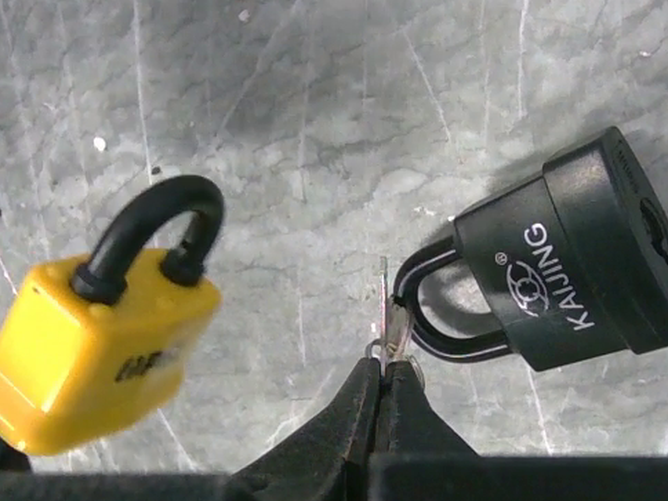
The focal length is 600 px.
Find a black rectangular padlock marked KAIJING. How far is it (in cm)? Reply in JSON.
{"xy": [565, 243], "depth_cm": 15.2}
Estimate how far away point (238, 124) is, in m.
0.215
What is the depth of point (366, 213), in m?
0.207
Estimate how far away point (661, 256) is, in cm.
15.0
